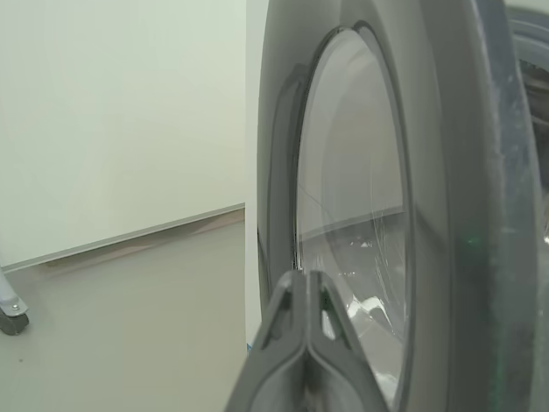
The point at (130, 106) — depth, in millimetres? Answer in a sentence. The z-distance from the camera to the point at (130, 106) is 1126mm.
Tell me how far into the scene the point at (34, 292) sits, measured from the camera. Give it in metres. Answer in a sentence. The range from the camera to the point at (34, 292) is 1.251m.
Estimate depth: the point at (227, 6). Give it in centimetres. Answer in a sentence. The camera is separated from the point at (227, 6) by 123.3cm.
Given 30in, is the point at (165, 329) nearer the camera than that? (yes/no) no
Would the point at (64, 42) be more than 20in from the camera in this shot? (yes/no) yes
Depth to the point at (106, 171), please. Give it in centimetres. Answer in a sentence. Measured from the camera, the point at (106, 171) is 112.5cm away.
